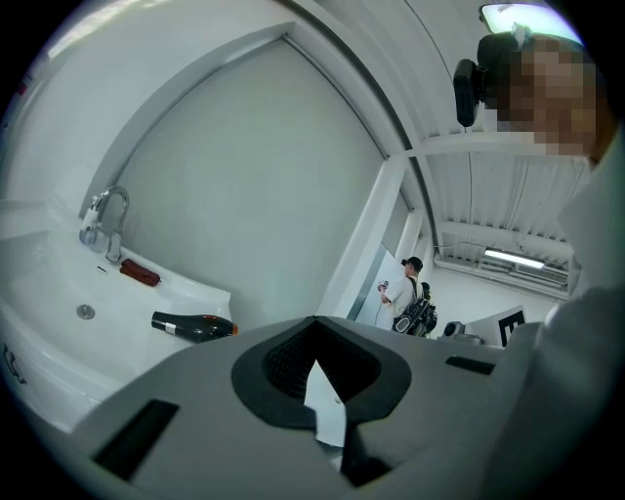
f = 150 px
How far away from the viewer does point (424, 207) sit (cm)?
Roughly 205.8 cm.
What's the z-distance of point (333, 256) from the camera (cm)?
Roughly 127.2 cm.
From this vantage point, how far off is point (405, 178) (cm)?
Roughly 170.9 cm.
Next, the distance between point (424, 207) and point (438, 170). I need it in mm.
Roughly 663 mm.
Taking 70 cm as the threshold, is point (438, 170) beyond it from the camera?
Yes.
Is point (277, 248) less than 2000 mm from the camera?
Yes.
